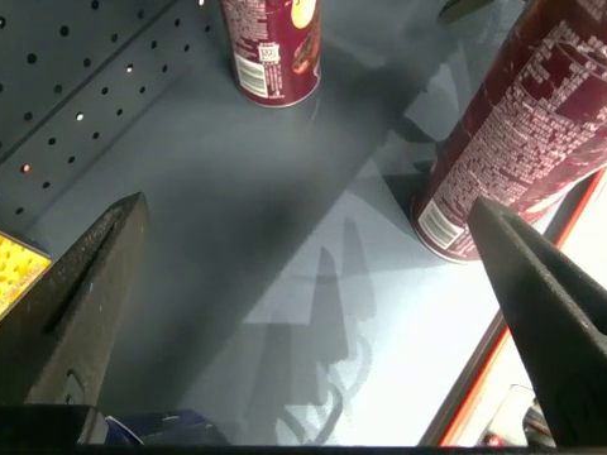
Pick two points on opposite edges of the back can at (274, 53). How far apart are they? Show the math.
Physical size ≈ 5.9 cm
Edges: (233, 53), (319, 53)
Apparent size = 319 − 233 = 86 px
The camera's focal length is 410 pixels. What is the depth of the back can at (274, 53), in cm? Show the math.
Distance = focal length × physical size / apparent size = 410 × 5.9 / 86 = 28.1 cm
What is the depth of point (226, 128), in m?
0.306
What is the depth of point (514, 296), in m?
0.101
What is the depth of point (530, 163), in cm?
15.0
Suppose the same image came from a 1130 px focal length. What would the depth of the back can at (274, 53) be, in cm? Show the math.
Distance = focal length × physical size / apparent size = 1130 × 5.9 / 86 = 77.5 cm
